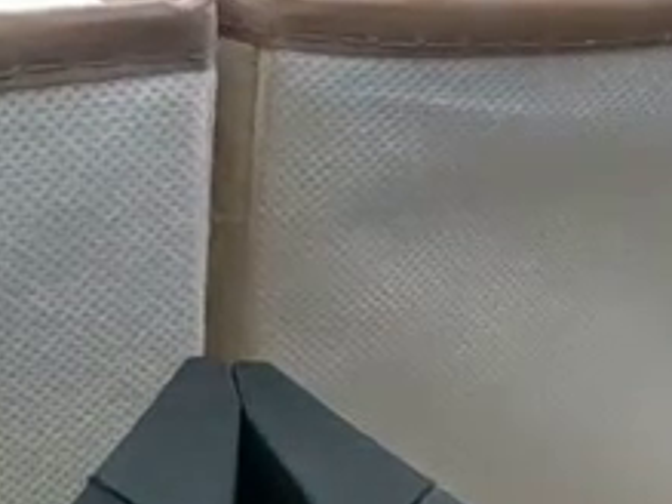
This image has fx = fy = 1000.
Length of the straight line joining pixel [360, 69] and pixel [403, 235]?
1: 9.2 inches
2: 4.6 inches
3: 2.3 inches
4: 1.2 inches

4

Looking at this photo, what's the depth of pixel [584, 118]?
1: 6.6 inches
2: 0.7 inches
3: 1.5 inches
4: 3.2 inches

1

In terms of distance from the camera, by what margin does pixel [360, 69] exceed pixel [240, 434]?
1: 2.5 inches
2: 1.5 inches

1

Depth ordering question: pixel [403, 235] in front of pixel [10, 173] relative to the camera?
1: No
2: Yes

1

